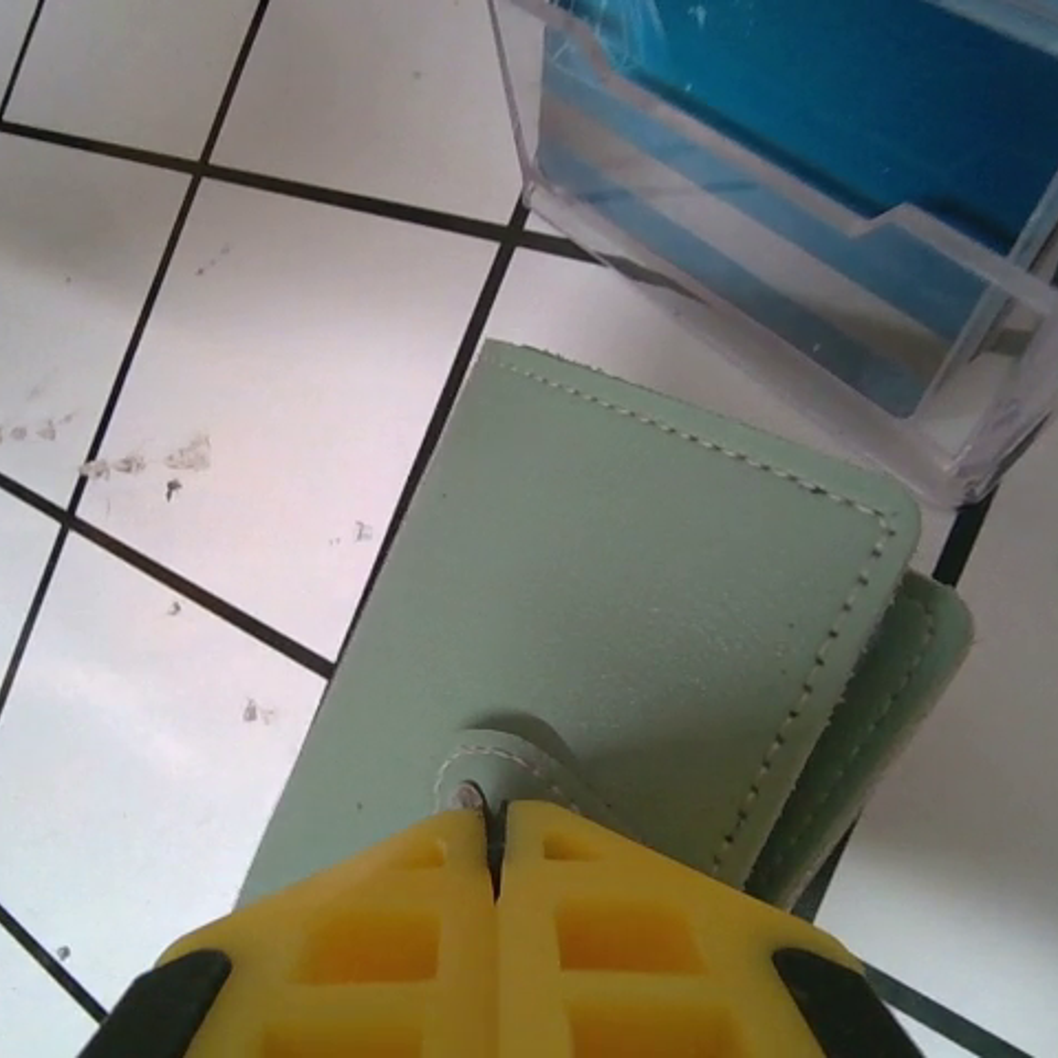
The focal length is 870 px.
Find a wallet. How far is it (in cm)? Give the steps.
Position in the image: (646, 616)
Edge pixels: (366, 604), (854, 815)
Size in pixels = sqrt((854 - 366)**2 + (815 - 604)**2) = 532 px
Physical size ~ 6.2 cm
Depth = focal length * physical size / size in pixels = 870 * 6.2 / 532 = 10.1 cm
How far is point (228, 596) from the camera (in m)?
0.20
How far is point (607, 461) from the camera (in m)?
0.10
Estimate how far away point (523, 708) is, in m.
0.10
